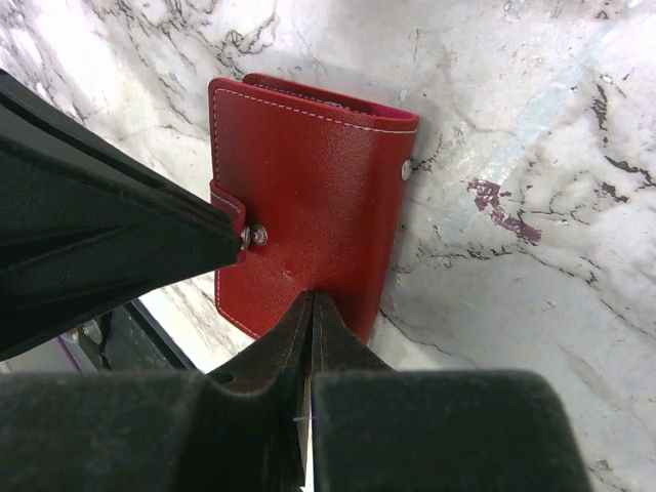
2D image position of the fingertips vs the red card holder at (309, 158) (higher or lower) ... lower
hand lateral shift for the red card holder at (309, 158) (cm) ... left 0.1
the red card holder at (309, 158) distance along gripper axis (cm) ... 2.3
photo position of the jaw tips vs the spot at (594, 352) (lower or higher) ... higher
